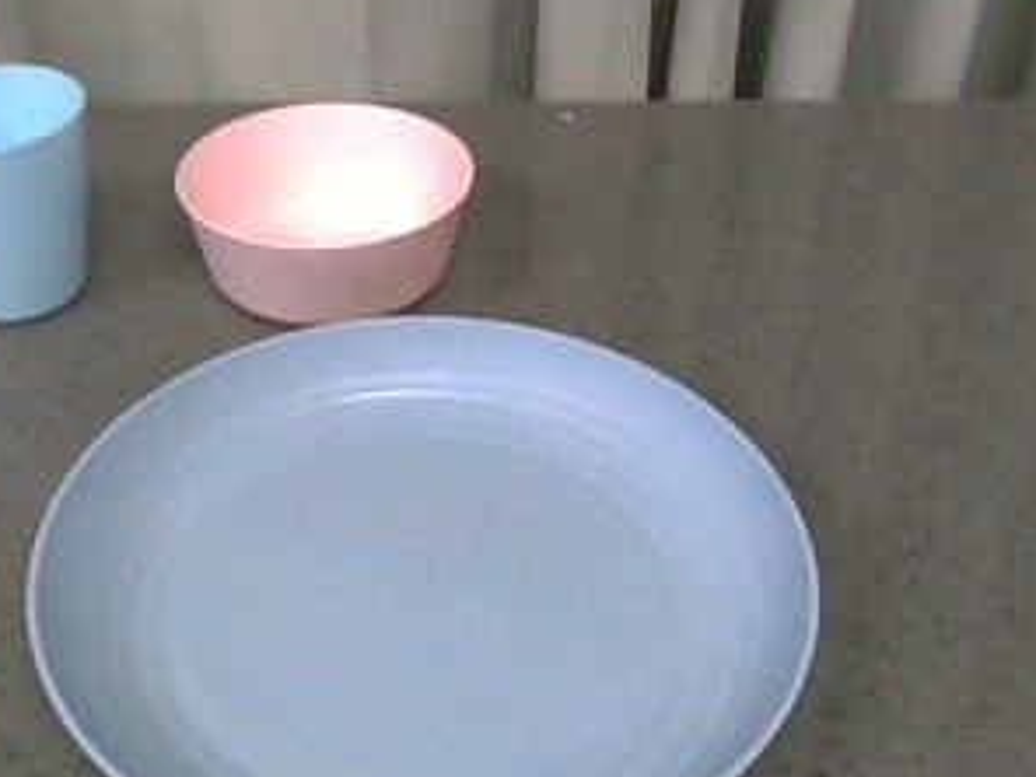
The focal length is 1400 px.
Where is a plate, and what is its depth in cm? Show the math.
Position in the image: (418, 603)
Opposite edges: (26, 607), (817, 607)
Span in pixels = 817 - 26 = 791 px
Physical span: about 21.3 cm
Distance from the camera = focal length * physical span / span in pixels = 1400 * 21.3 / 791 = 37.7 cm
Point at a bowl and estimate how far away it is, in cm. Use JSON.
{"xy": [323, 201], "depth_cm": 60.6}
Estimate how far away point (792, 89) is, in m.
0.72
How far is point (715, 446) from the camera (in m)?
0.43
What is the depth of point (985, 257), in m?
0.58
